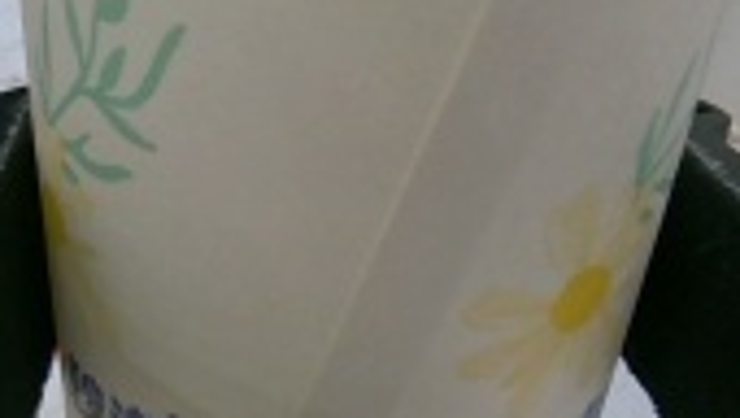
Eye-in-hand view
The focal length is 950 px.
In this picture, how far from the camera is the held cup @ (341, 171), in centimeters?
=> 6.3 centimeters
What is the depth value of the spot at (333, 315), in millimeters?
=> 68 millimeters
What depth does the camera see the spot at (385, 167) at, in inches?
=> 2.5 inches
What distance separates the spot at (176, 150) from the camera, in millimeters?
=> 65 millimeters
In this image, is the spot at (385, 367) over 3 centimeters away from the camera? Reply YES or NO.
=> YES
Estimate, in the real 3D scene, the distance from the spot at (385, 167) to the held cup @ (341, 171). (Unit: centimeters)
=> 0.3 centimeters
